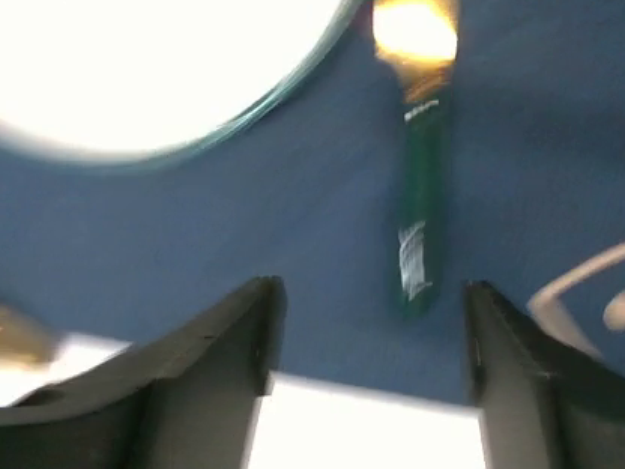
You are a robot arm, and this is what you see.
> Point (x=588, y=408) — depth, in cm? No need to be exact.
7 centimetres
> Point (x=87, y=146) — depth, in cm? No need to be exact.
23 centimetres
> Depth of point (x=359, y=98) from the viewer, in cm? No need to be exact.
20 centimetres
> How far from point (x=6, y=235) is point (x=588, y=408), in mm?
239 millimetres
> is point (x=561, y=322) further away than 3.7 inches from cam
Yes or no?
yes
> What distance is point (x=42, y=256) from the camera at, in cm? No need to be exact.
25 centimetres
